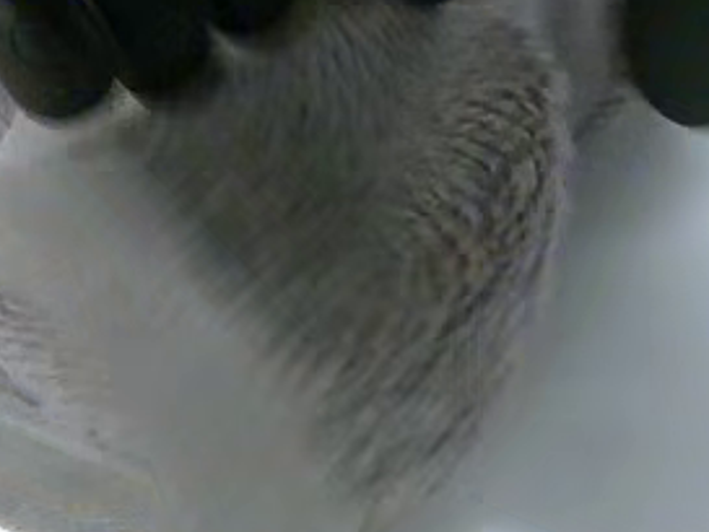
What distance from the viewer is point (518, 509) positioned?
0.155m

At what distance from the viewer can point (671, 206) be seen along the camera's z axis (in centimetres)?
15.8

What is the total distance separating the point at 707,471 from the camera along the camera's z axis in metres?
0.147

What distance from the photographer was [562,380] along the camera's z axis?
15.8 centimetres

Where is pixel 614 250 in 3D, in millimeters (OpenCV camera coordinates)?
(40, -3, 160)

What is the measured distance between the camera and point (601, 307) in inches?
6.23

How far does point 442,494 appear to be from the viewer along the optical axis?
16.0 cm

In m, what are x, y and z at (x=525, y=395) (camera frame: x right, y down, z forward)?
(0.026, 0.019, 0.160)

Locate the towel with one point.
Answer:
(370,211)

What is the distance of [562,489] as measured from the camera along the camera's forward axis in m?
0.154

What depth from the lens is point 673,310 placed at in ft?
0.506
